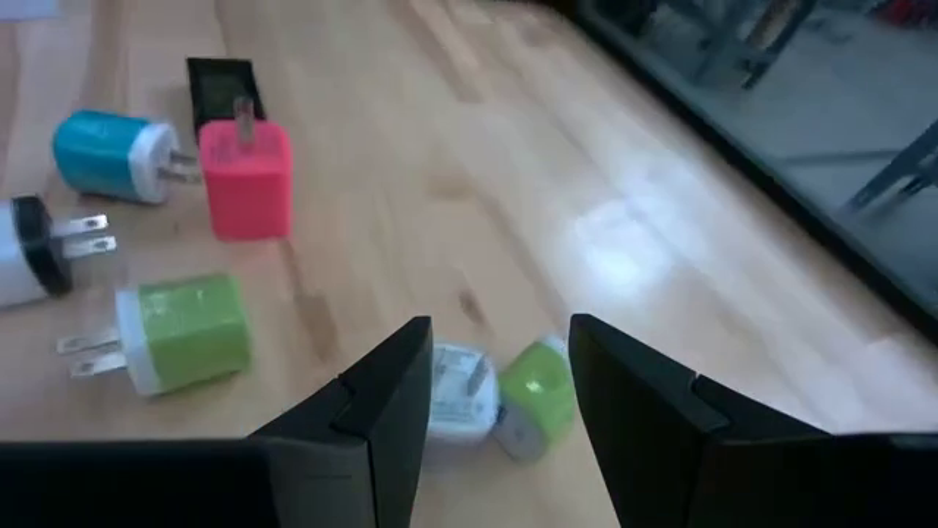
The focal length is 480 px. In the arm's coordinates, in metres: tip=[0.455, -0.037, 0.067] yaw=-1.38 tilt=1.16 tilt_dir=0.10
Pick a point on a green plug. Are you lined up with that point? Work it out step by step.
Green plug: at (535, 387)
Where the gripper would land, going straight down: (472, 430)
Error right in the picture ≈ 0.022 m
Error up in the picture ≈ 0.019 m
Picture right, in the arm's axes = (cos(yaw), sin(yaw)) = (cos(-1.38), sin(-1.38)) = (0.190, -0.982)
Picture up, in the arm's axes = (-sin(yaw), cos(yaw)) = (0.982, 0.190)
Move = error right × picture right + error up × picture up = 0.022 × (0.190, -0.982) + 0.019 × (0.982, 0.190) = (0.023, -0.018) m
Target = tip + move = (0.455, -0.037) + (0.023, -0.018) = (0.478, -0.055) m
Length of the move = √(0.023² + (-0.018)²) = 0.029 m
Lined up (within 0.02 m)? 0.029 ≥ 0.02, so no
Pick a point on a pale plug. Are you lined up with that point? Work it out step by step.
Pale plug: at (458, 396)
Where the gripper would land, going straight down: (472, 430)
Error right in the picture ≈ -0.005 m
Error up in the picture ≈ 0.009 m
Picture right, in the arm's axes = (cos(yaw), sin(yaw)) = (cos(-1.38), sin(-1.38)) = (0.190, -0.982)
Picture up, in the arm's axes = (-sin(yaw), cos(yaw)) = (0.982, 0.190)
Move = error right × picture right + error up × picture up = -0.005 × (0.190, -0.982) + 0.009 × (0.982, 0.190) = (0.008, 0.007) m
Target = tip + move = (0.455, -0.037) + (0.008, 0.007) = (0.463, -0.030) m
Length of the move = √(0.008² + 0.007²) = 0.011 m
Lined up (within 0.02 m)? 0.011 < 0.02, so yes
